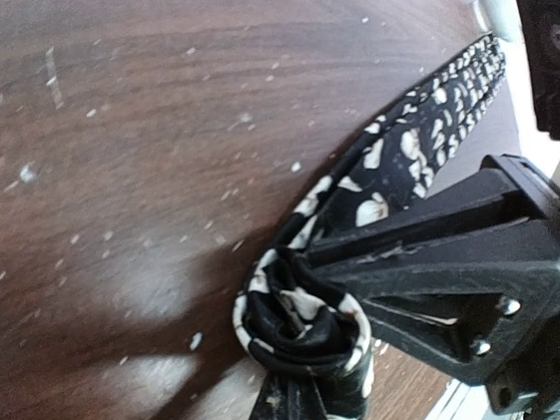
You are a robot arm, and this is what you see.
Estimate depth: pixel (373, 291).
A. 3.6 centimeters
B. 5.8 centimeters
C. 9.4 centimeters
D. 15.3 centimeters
C. 9.4 centimeters
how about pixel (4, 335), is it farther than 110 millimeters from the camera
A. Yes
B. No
B. No
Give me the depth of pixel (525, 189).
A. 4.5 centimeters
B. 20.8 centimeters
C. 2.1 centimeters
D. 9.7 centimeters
D. 9.7 centimeters
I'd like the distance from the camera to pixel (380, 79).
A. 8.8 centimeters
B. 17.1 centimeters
B. 17.1 centimeters
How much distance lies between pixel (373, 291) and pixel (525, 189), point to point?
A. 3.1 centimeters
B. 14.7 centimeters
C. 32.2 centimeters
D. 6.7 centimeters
D. 6.7 centimeters
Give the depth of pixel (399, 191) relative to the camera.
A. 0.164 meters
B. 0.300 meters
A. 0.164 meters
